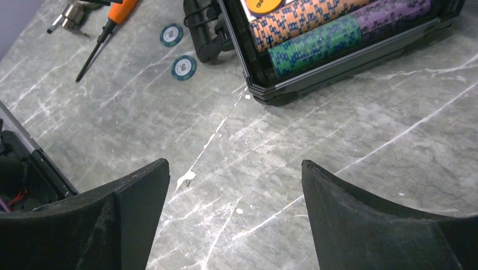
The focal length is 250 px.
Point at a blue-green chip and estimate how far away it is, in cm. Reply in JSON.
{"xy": [185, 64], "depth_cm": 35.6}
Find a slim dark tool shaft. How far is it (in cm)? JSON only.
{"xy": [98, 44], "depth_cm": 41.3}
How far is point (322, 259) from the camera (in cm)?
10.9
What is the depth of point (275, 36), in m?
0.282
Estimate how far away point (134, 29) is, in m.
0.407
